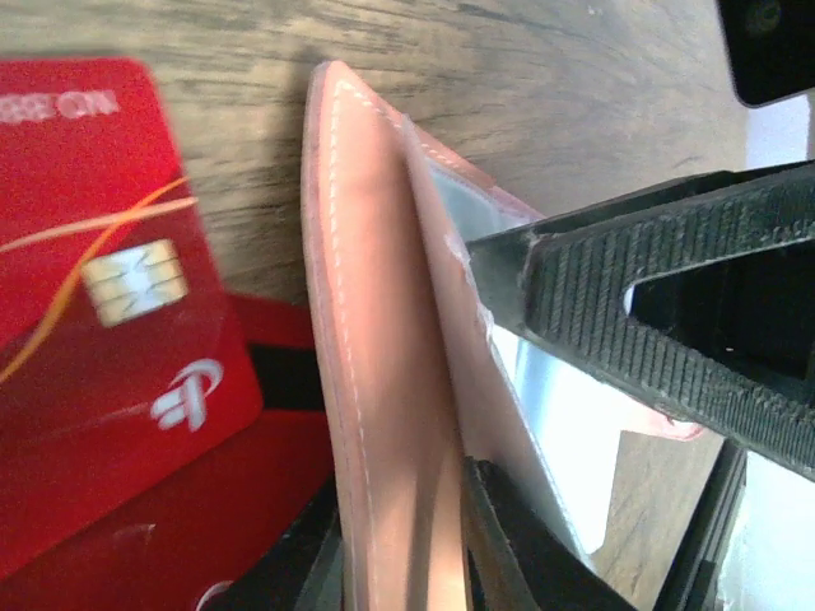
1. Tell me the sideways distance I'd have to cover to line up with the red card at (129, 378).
Close to 3.8 cm left.
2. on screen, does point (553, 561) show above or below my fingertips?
Point (553, 561) appears below the fingertips in the photo.
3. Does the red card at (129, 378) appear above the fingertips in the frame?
Yes.
